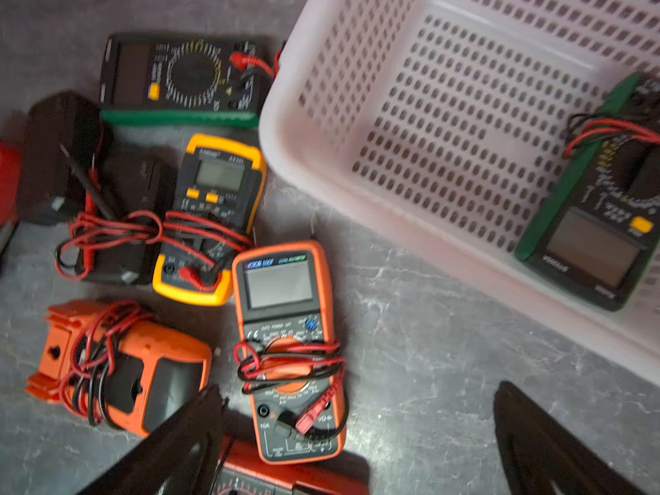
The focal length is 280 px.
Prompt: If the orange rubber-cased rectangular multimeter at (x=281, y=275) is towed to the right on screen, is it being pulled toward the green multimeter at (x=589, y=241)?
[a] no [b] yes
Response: b

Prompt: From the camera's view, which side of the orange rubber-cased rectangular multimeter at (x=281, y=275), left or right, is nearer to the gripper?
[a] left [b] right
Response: b

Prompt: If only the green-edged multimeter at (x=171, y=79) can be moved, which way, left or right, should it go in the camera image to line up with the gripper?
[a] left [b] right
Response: b

